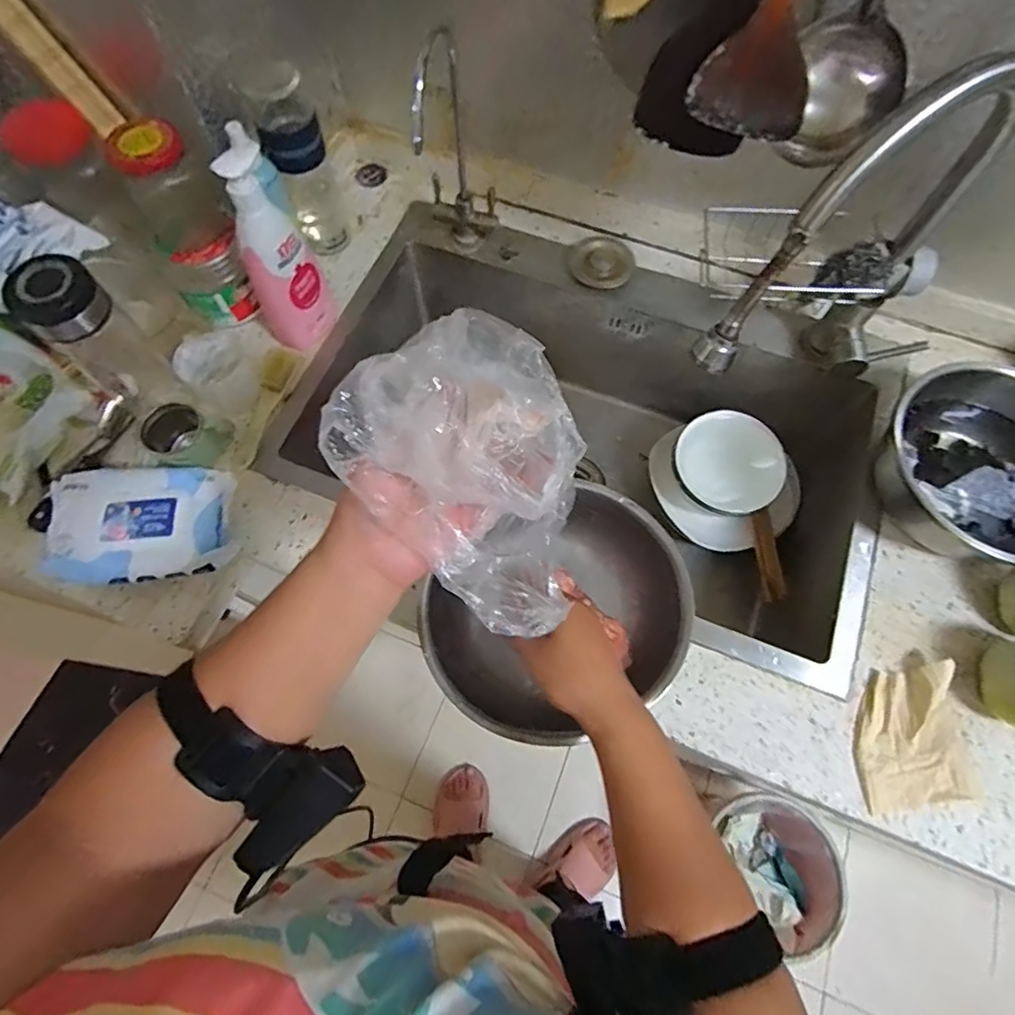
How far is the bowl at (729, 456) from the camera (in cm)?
74.1
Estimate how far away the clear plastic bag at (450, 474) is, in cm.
31.6
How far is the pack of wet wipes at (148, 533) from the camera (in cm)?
57.7
